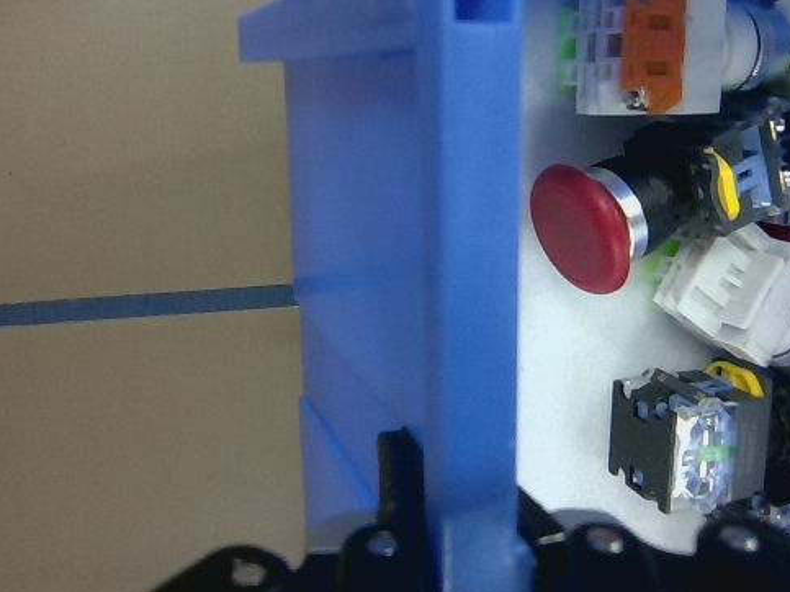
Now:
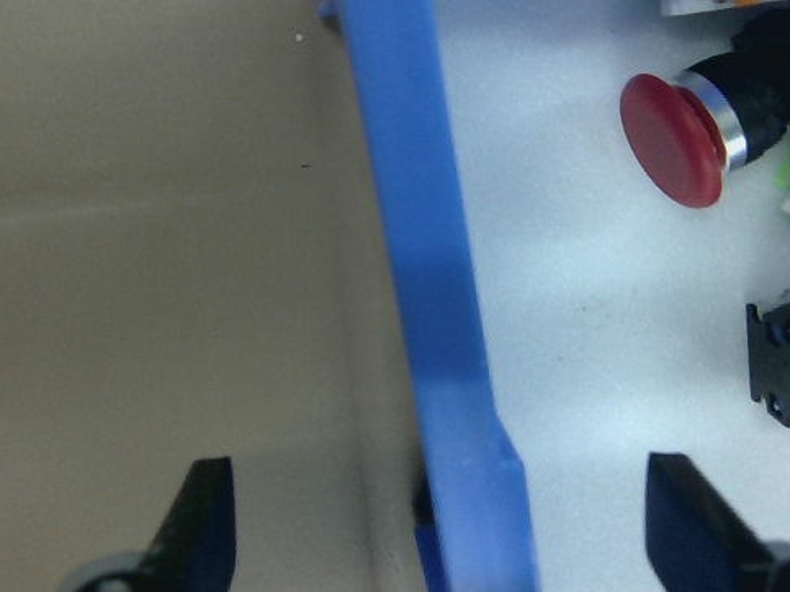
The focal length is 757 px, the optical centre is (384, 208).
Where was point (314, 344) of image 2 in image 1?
out of view
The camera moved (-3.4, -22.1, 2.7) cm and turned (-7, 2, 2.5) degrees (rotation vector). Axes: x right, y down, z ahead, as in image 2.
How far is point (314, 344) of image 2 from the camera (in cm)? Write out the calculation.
Same point in image 1: out of view, so can't triangulate
Depth ~ 26.4 cm
